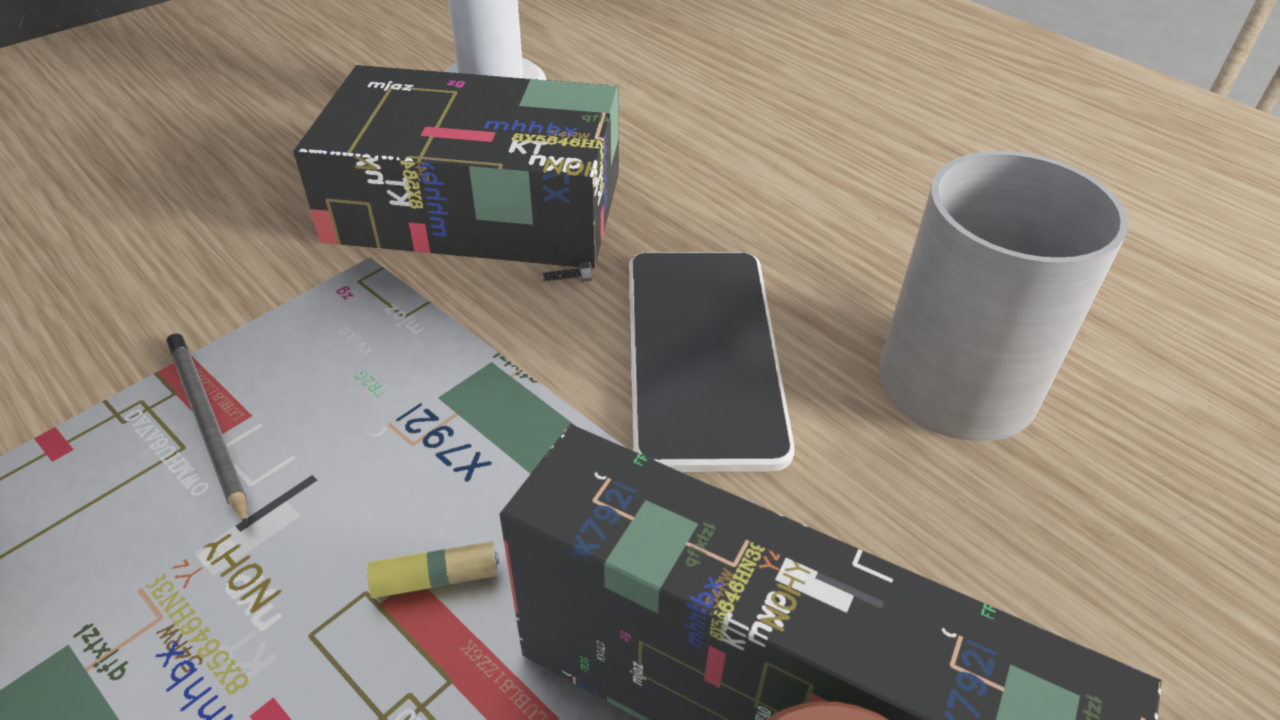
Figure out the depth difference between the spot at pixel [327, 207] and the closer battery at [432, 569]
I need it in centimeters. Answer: 14.6
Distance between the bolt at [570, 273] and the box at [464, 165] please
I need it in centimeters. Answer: 8.0
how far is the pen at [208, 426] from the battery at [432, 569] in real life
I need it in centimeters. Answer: 13.9
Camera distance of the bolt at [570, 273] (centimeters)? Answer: 49.7
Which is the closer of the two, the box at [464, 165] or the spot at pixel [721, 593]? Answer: spot at pixel [721, 593]
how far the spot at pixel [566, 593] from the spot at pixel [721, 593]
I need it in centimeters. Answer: 5.7
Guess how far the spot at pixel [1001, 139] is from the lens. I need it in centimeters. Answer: 61.4
